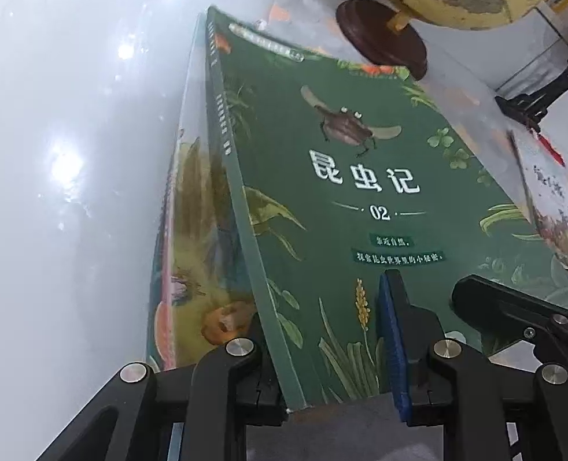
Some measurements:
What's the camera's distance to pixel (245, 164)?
Approximately 13.4 cm.
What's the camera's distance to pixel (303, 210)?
Approximately 13.9 cm.
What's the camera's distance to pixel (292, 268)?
Approximately 12.1 cm.
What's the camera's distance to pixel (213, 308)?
Approximately 13.0 cm.
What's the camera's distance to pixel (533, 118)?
Approximately 53.4 cm.
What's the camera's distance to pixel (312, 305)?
Approximately 11.8 cm.
